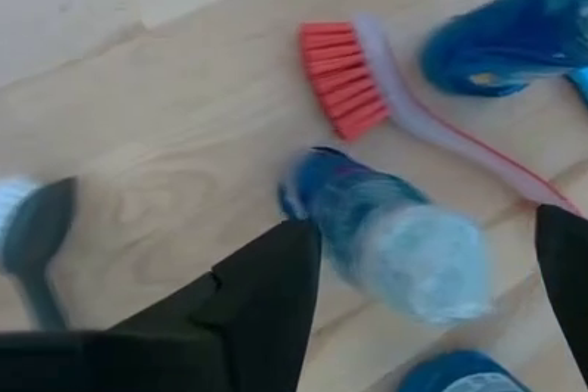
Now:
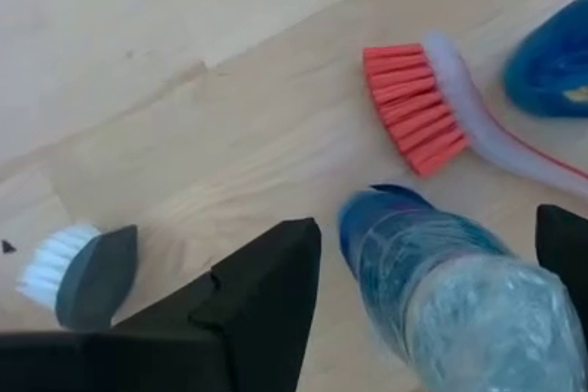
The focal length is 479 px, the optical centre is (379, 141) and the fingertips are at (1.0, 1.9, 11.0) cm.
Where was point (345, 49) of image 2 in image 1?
[282, 21]
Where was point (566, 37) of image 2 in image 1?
[475, 35]
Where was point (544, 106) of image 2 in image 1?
[453, 85]
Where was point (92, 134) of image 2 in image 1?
[23, 87]
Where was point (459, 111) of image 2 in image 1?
[382, 85]
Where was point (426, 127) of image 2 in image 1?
[354, 97]
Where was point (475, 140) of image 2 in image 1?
[395, 111]
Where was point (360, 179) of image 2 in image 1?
[293, 139]
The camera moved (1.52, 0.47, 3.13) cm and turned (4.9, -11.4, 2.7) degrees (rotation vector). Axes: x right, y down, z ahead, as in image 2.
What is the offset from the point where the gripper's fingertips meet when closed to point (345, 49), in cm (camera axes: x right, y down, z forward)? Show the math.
In image 1: (282, 21)
Lens distortion: small
With the camera's turn undone = (282, 21) rotated by (-4.9, 11.4, -2.7) degrees = (375, 68)
Shift in x = 375 - 345 = 30 px
Pixels from centre = 375 - 379 = -4 px
Depth = (focal length * move right - pixels from centre * move ahead) / shift = (479 * 1.52 - (-4) * 3.13) / 30 = (728.08 - (-12.52)) / 30 = 740.6 / 30 = 24.7 cm
Right of the camera = (x - centre x) * depth / focal length = (345 - 379) * 24.7 / 479 = -1.8 cm
Down from the camera = (y - centre y) * depth / focal length = (49 - 141) * 24.7 / 479 = -4.7 cm
From the fingertips = (right, down, depth) - fingertips = (-1.8, -4.7, 24.7) - (1.0, 1.9, 11.0) = (-2.8, -6.6, 13.7) cm
Would closing now pinch that exact spot? no
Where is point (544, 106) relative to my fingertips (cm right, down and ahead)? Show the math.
In image 1: (453, 85)
Lens distortion: small
With the camera's turn undone = (453, 85) rotated by (-4.9, 11.4, -2.7) degrees = (552, 119)
Shift in y = 119 - 106 = 13 px
Pixels from centre = 119 - 141 = -22 px
Depth = (focal length * move down - pixels from centre * move ahead) / shift = (479 * 0.47 - (-22) * 3.13) / 13 = (225.13 - (-68.86)) / 13 = 293.99 / 13 = 22.6 cm
Right of the camera = (x - centre x) * depth / focal length = (544 - 379) * 22.6 / 479 = 7.8 cm
Down from the camera = (y - centre y) * depth / focal length = (106 - 141) * 22.6 / 479 = -1.7 cm
From the fingertips = (right, down, depth) - fingertips = (7.8, -1.7, 22.6) - (1.0, 1.9, 11.0) = (6.8, -3.6, 11.6) cm
Would closing now pinch that exact spot? no
